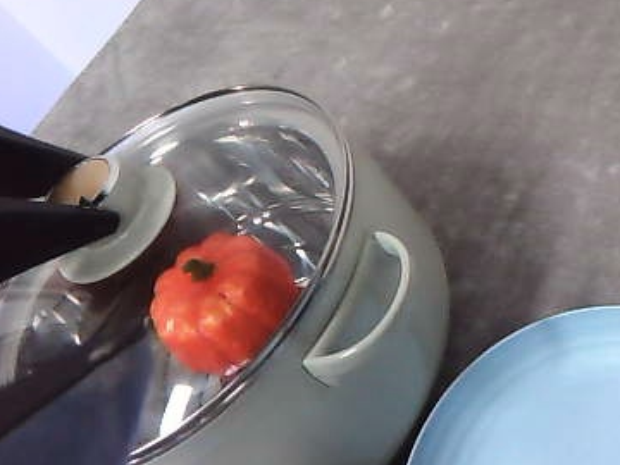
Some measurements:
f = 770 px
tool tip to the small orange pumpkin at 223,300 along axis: 25.1 cm
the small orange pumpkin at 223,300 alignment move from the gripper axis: Left by 10.7 cm; down by 13.2 cm
